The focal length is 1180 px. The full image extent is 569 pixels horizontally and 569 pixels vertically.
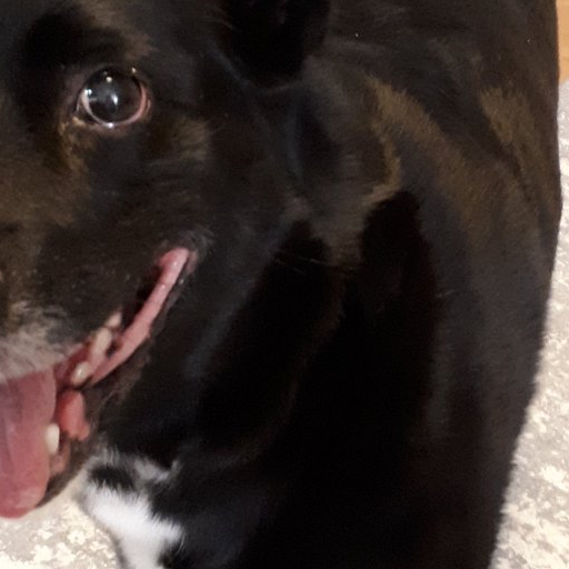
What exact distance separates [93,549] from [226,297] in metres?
0.70

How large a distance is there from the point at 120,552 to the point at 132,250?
34cm

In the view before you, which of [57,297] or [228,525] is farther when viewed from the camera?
[228,525]

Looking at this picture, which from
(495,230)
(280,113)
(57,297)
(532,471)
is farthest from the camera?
(532,471)

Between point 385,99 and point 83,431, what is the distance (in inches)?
17.0

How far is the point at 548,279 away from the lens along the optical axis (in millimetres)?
1294

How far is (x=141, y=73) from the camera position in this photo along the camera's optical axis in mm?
867

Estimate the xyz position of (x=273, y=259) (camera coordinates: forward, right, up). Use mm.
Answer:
(903, -8, 19)

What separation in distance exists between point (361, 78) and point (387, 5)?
0.23m

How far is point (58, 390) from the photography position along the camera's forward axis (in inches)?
33.8

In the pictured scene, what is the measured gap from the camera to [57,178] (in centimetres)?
83

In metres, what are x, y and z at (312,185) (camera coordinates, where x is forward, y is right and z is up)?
(0.93, 0.02, 0.08)

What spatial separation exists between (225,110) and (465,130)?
373mm

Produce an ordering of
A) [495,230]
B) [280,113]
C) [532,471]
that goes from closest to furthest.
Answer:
[280,113]
[495,230]
[532,471]

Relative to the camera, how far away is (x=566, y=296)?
73.8 inches

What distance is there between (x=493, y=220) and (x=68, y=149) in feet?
1.48

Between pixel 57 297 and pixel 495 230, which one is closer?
pixel 57 297

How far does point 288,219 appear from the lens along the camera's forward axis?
903 millimetres

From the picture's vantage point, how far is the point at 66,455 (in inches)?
33.6

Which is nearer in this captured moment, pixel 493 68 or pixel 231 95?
pixel 231 95

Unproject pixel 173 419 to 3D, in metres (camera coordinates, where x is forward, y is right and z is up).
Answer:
(0.93, -0.09, -0.11)

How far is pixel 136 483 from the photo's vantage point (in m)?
0.97

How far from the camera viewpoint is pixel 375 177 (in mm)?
966
